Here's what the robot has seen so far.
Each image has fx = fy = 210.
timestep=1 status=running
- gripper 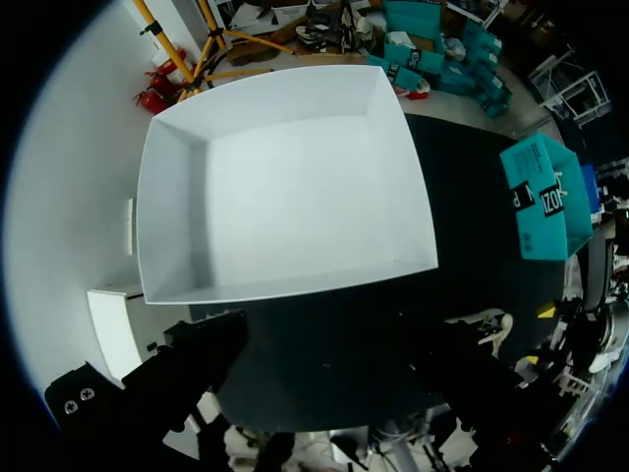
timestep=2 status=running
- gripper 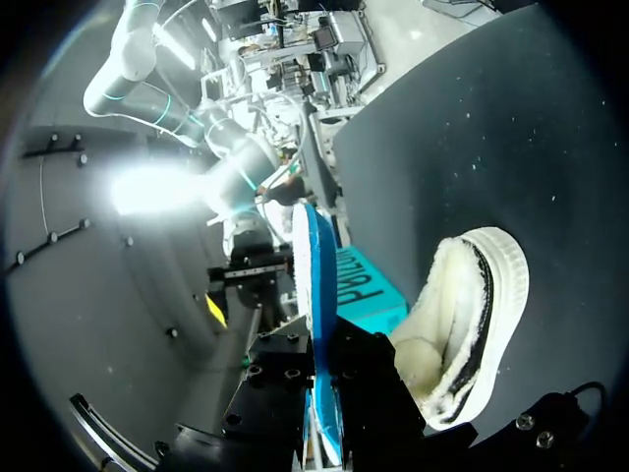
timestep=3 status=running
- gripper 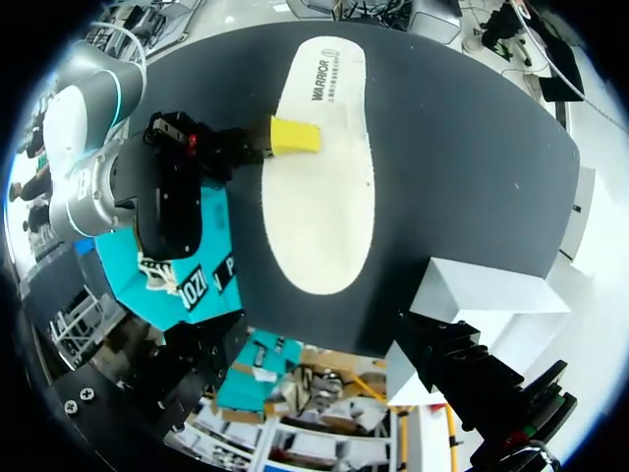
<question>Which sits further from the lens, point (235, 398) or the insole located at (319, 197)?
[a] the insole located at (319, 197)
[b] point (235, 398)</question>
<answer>b</answer>
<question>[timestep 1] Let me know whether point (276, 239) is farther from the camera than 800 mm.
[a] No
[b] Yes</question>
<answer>a</answer>
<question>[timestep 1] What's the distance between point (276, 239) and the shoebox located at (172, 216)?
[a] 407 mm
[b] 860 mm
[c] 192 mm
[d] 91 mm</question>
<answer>c</answer>
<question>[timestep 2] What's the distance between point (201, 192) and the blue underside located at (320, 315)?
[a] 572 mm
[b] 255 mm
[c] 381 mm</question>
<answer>c</answer>
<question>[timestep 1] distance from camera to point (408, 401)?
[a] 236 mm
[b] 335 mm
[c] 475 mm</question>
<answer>b</answer>
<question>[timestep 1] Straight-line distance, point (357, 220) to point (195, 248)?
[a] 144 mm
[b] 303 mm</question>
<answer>b</answer>
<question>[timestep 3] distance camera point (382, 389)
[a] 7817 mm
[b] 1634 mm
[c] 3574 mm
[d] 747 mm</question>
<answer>b</answer>
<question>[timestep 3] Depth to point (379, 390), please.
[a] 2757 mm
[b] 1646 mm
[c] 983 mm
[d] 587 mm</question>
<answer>b</answer>
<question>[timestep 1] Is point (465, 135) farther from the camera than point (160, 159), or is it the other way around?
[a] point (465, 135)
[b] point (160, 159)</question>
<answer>a</answer>
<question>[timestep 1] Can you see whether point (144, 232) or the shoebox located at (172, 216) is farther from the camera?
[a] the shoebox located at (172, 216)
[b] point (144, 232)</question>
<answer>a</answer>
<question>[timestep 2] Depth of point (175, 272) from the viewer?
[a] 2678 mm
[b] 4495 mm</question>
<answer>a</answer>
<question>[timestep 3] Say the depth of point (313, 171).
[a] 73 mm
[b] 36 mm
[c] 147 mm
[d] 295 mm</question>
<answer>c</answer>
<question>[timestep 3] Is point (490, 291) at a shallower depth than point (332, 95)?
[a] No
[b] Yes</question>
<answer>a</answer>
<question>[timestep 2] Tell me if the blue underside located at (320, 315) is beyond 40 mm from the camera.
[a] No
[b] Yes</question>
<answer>b</answer>
